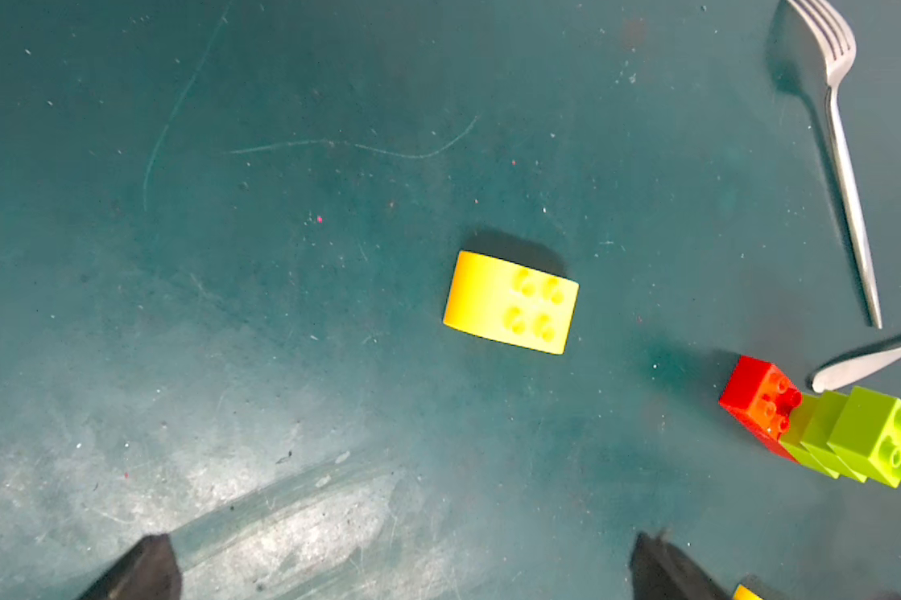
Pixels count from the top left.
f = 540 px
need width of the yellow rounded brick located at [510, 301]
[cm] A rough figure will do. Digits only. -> 3
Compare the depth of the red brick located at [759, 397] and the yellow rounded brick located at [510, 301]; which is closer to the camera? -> yellow rounded brick
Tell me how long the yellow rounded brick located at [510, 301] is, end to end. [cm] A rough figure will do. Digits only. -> 6
